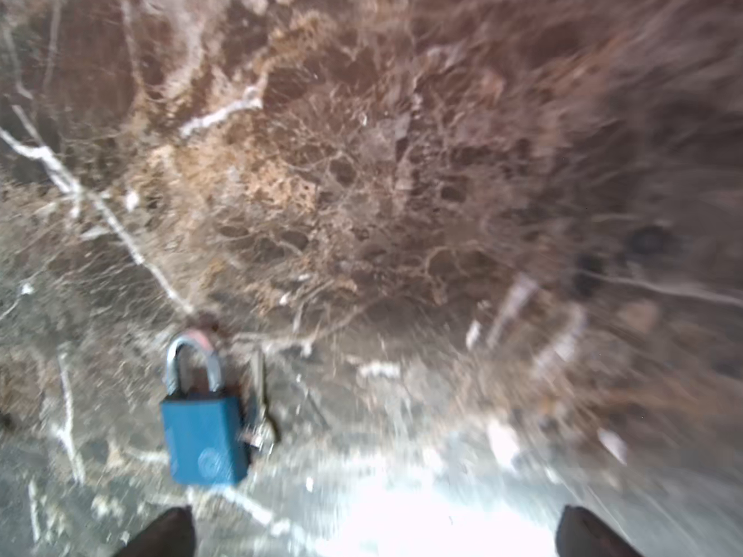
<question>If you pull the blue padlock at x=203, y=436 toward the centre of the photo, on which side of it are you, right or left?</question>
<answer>Right</answer>
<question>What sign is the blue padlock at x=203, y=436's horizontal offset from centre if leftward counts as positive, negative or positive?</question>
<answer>Positive</answer>
